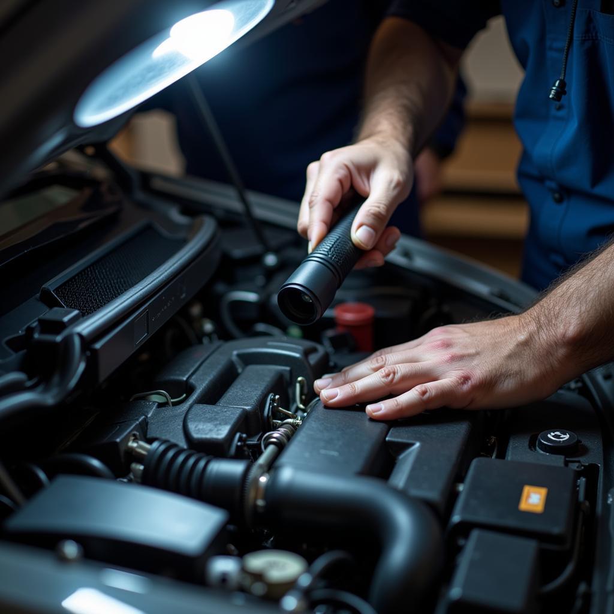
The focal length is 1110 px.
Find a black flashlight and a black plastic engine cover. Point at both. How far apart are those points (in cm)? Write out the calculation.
Black flashlight: at (320, 274), depth ≈ 91.5 cm
Black plastic engine cover: at (221, 392), depth ≈ 94.3 cm
Gap in the image plane ≈ 13.0 cm
Depth gap = 94.3 - 91.5 = 2.8 cm
Straight-line distance = √(gap in the image plane² + depth gap²) = √(13.0² + 2.8²) = 13.3 cm
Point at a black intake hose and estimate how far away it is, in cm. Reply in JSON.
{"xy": [197, 475], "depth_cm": 80.2}
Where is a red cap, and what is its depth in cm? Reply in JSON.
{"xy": [354, 314], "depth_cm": 104.1}
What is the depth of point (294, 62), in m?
1.42
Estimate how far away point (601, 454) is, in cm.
87.7
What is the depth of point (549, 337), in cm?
91.6
